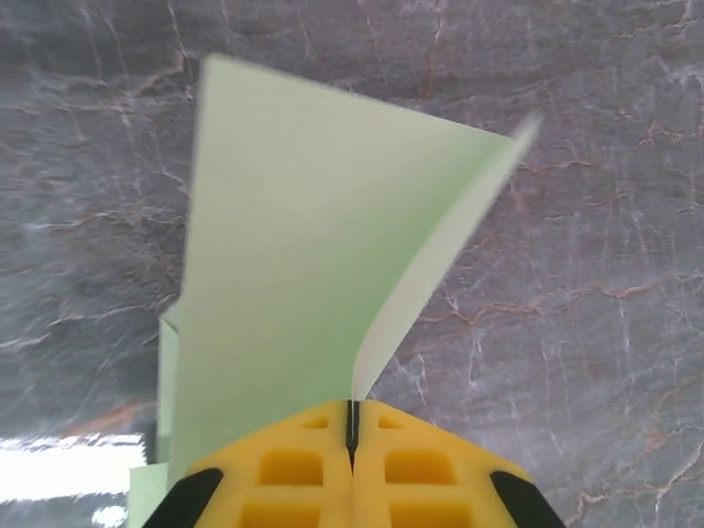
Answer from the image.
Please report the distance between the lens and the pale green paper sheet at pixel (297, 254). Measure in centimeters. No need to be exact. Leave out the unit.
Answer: 14
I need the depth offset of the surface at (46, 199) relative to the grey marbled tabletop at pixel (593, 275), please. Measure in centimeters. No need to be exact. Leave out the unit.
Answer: -6
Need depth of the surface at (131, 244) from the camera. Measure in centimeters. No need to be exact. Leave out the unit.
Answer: 12
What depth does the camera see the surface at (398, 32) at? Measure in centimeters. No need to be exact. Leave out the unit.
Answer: 14
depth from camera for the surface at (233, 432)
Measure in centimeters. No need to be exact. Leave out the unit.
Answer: 13
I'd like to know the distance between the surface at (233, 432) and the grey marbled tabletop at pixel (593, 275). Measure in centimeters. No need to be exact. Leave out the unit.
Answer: 15
